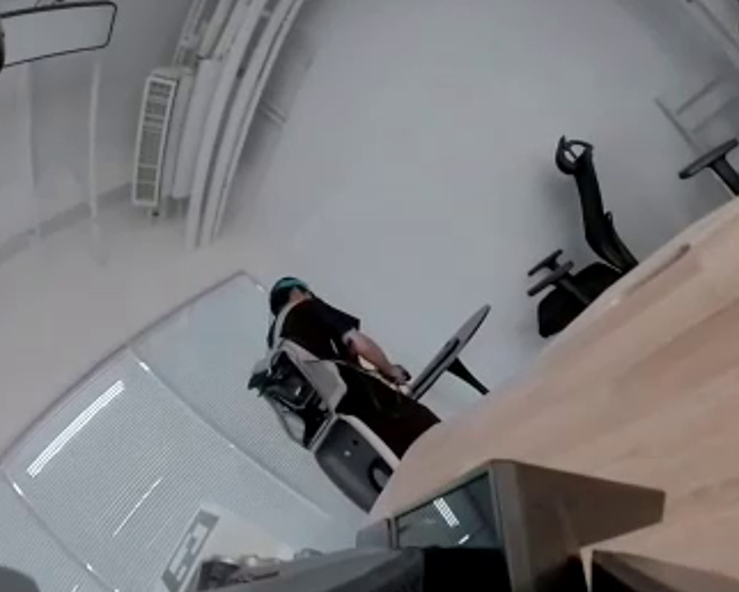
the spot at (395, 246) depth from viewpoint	252.2cm
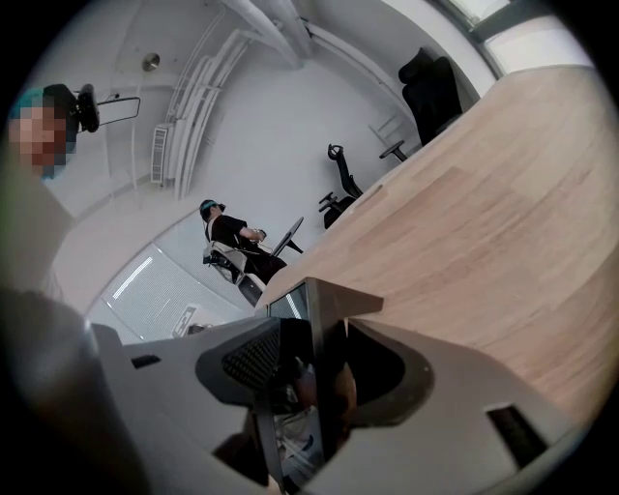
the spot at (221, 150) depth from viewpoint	194.3cm
